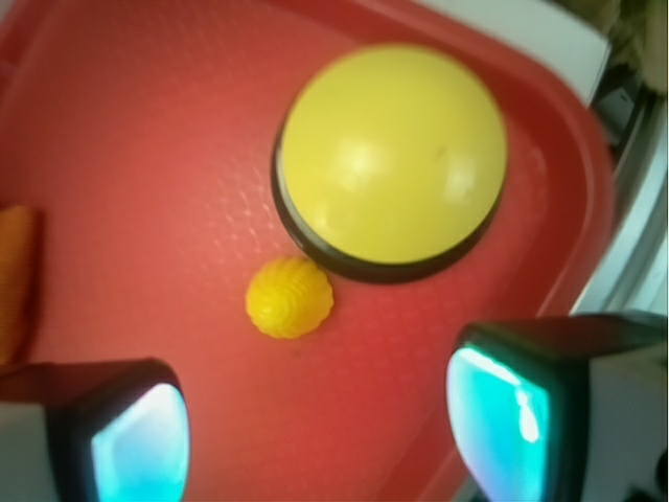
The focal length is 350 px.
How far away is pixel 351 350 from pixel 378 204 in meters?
0.07

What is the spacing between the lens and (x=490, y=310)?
14.0cm

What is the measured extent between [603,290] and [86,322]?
0.22 m

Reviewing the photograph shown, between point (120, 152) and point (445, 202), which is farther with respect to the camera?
point (120, 152)

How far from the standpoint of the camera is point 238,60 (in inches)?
6.00

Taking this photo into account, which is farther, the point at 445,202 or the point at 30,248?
the point at 30,248

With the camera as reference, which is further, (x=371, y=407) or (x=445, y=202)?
(x=371, y=407)

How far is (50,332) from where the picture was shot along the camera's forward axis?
164mm

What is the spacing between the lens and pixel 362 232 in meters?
0.11

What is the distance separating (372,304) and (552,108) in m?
0.10

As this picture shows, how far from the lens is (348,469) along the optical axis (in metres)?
0.15

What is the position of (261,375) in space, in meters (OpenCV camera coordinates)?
(-0.025, 0.053, 0.151)

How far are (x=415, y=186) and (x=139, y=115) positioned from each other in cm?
13.4

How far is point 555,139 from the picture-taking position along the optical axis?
0.13 metres

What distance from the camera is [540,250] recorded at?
133 mm

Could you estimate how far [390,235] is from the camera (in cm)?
10.9

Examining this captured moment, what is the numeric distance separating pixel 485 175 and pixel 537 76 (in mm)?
56

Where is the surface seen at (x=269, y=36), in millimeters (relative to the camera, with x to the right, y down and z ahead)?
(-22, -99, 151)

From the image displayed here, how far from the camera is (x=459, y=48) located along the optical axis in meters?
0.13

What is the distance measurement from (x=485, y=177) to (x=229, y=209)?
0.10 meters

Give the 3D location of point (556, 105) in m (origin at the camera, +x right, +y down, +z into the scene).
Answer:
(0.091, -0.057, 0.124)
